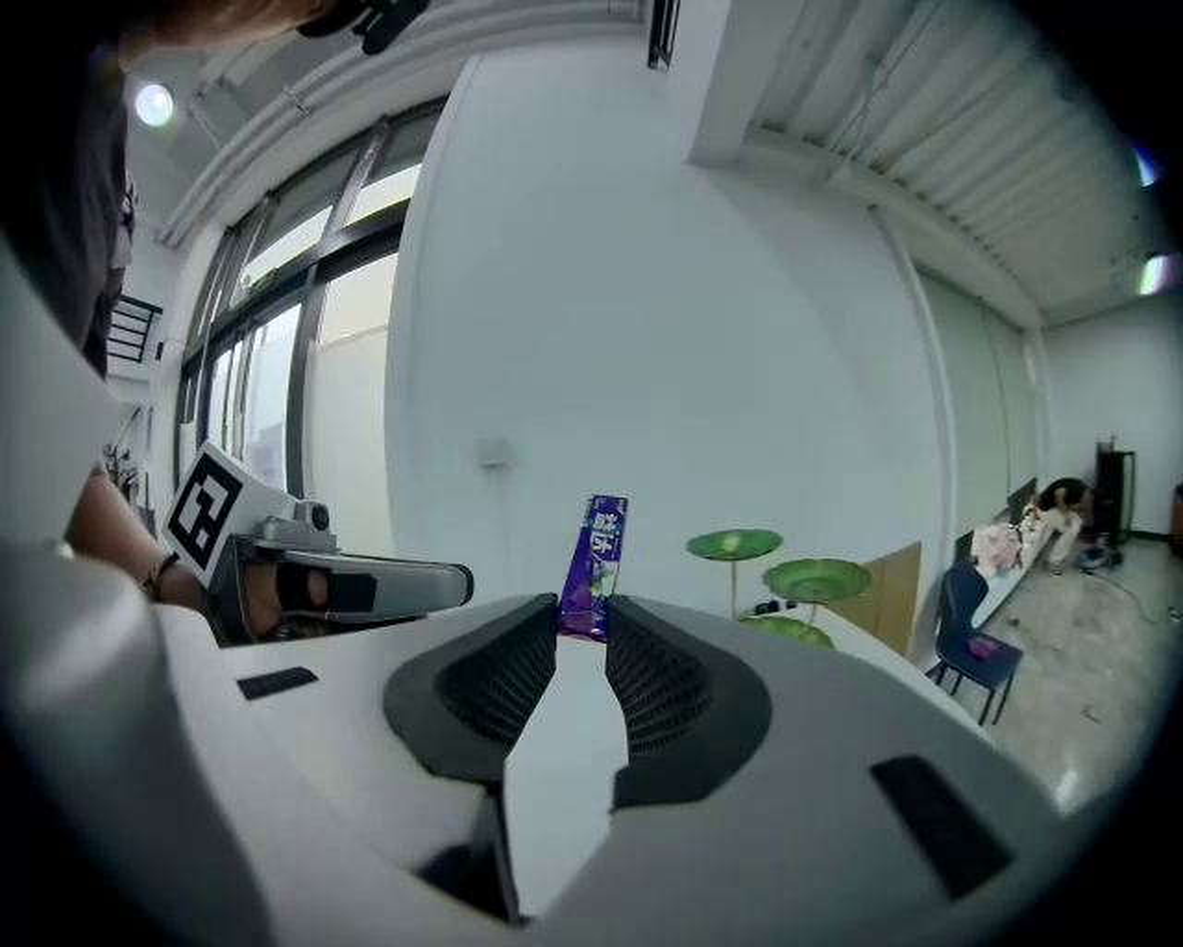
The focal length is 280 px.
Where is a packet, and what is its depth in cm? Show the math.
Pixel: (594, 565)
Edges: (572, 562), (617, 570)
Apparent size = √((617 - 572)² + (570 - 562)²) = 46 px
True size ≈ 2.0 cm
Distance = focal length × true size / apparent size = 280 × 2.0 / 46 = 12.2 cm
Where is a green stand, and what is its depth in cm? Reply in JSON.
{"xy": [786, 583], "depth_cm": 43.7}
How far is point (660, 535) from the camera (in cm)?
79.7
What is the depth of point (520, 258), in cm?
82.0
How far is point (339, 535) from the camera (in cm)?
119.2
